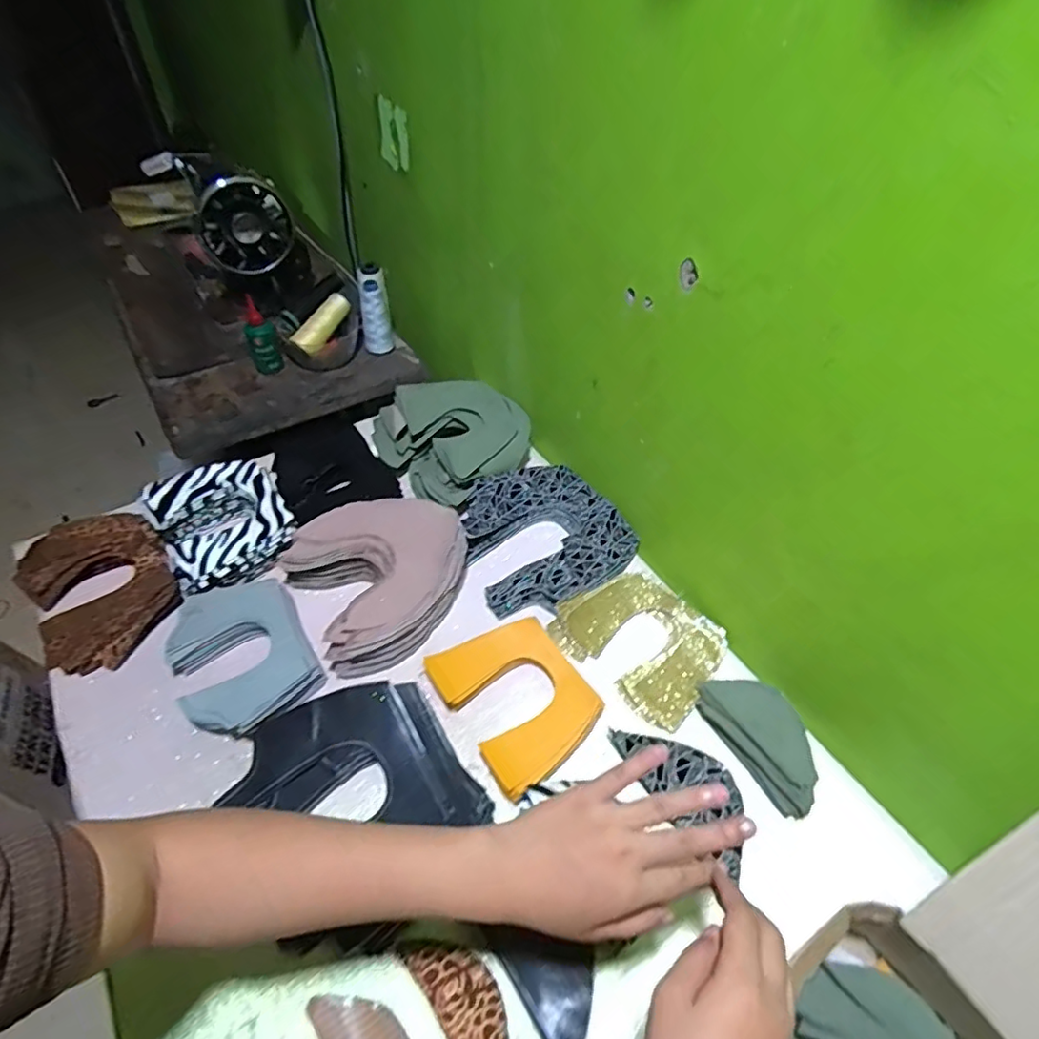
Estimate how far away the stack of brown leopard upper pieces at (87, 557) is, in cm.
65.0
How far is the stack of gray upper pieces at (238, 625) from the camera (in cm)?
60.0
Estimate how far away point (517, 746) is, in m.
0.57
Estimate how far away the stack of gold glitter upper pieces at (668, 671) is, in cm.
64.5
